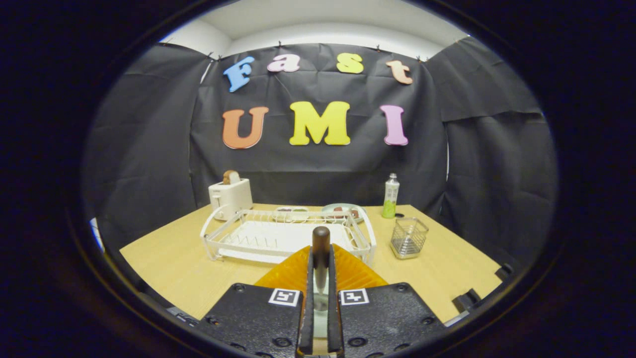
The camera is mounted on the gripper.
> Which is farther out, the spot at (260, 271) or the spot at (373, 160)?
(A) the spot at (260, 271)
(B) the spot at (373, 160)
B
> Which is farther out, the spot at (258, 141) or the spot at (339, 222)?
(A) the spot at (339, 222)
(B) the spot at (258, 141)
B
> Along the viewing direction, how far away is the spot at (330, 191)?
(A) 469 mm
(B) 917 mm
B
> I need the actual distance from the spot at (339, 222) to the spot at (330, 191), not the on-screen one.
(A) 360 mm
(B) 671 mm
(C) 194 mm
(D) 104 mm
A
